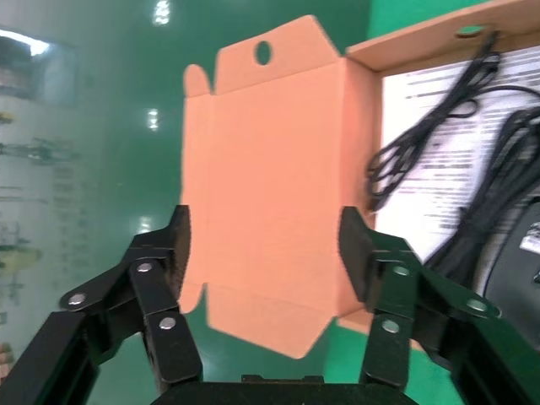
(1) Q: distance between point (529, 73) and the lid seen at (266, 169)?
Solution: 22.3cm
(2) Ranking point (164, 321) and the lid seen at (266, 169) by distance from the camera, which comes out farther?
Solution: the lid seen at (266, 169)
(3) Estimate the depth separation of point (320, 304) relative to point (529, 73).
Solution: 7.8cm
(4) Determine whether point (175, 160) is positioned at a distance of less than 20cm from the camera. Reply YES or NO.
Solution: NO
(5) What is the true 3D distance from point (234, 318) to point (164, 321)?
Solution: 33.7cm
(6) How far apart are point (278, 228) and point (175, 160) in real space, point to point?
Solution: 25.4cm
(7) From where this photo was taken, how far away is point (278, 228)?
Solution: 37.0cm
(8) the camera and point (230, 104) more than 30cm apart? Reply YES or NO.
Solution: YES
